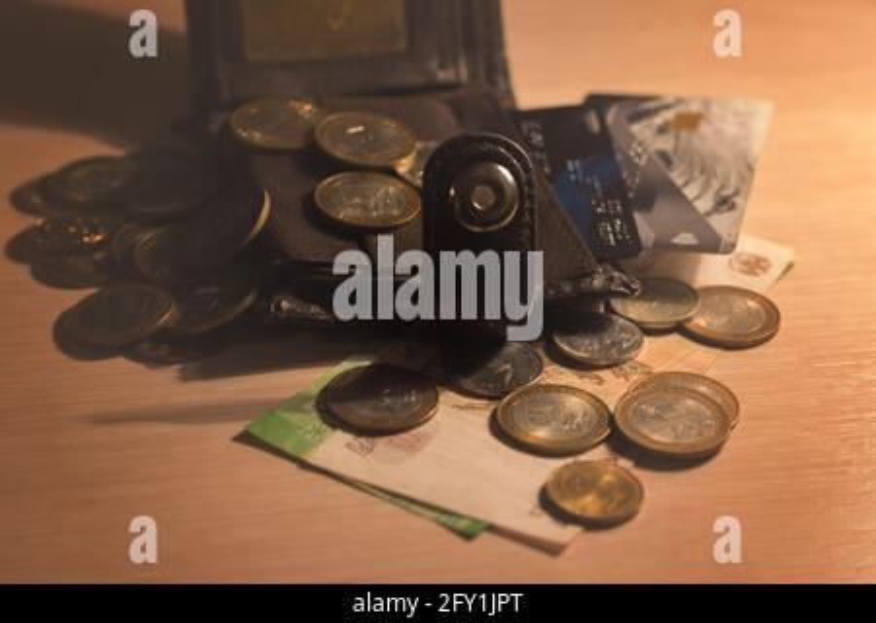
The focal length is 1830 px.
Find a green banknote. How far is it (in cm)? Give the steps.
Position in the image: (314, 431)
Endpoints: (279, 405), (475, 536)
Size in pixels = √((475 − 279)² + (536 − 405)²) = 236 px
Physical size ≈ 5.4 cm
Distance = focal length × physical size ÷ size in pixels = 1830 × 5.4 ÷ 236 = 41.9 cm
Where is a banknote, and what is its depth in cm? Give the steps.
Position in the image: (470, 440)
Endpoints: (302, 460), (789, 261)
Size in pixels = √((789 − 302)² + (460 − 261)²) = 526 px
Physical size ≈ 11.7 cm
Distance = focal length × physical size ÷ size in pixels = 1830 × 11.7 ÷ 526 = 40.7 cm
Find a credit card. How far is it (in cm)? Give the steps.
Position in the image: (686, 166)
Endpoints: (649, 96), (729, 252)
Size in pixels = √((729 − 649)² + (252 − 96)²) = 175 px
Physical size ≈ 4.9 cm
Distance = focal length × physical size ÷ size in pixels = 1830 × 4.9 ÷ 175 = 51.2 cm
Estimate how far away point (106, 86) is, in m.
0.58
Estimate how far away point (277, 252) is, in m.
0.45
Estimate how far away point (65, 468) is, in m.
0.41
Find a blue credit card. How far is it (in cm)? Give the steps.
Position in the image: (584, 176)
Endpoints: (549, 109), (625, 256)
Size in pixels = √((625 − 549)² + (256 − 109)²) = 165 px
Physical size ≈ 4.4 cm
Distance = focal length × physical size ÷ size in pixels = 1830 × 4.4 ÷ 165 = 48.8 cm
